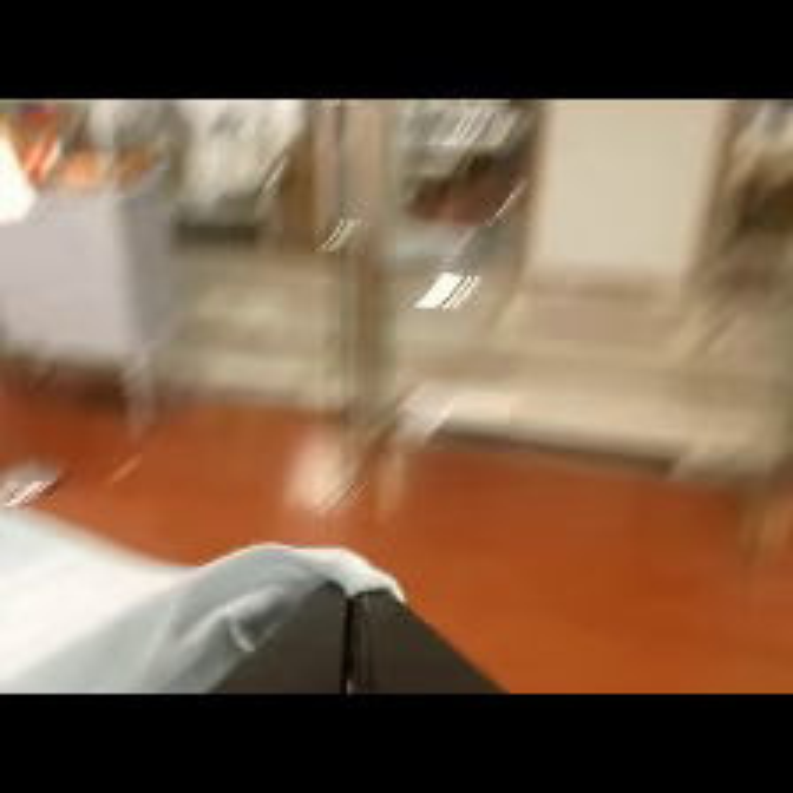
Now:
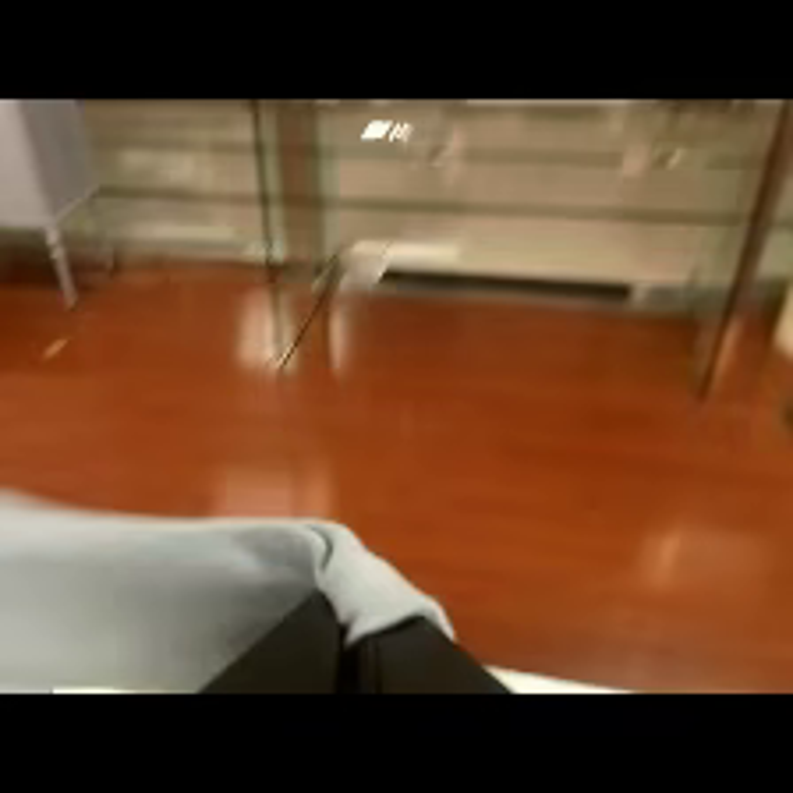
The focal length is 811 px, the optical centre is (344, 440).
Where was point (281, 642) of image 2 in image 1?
on the gripper
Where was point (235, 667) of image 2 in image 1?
on the gripper
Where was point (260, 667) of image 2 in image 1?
on the gripper
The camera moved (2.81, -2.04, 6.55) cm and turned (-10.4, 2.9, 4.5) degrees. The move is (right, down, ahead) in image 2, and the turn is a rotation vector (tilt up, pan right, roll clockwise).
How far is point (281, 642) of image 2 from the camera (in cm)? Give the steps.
In image 1: it moves with the camera, so can't triangulate
Depth by eye ≈ 15.6 cm
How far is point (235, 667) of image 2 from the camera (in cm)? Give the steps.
In image 1: it moves with the camera, so can't triangulate
Depth by eye ≈ 13.9 cm
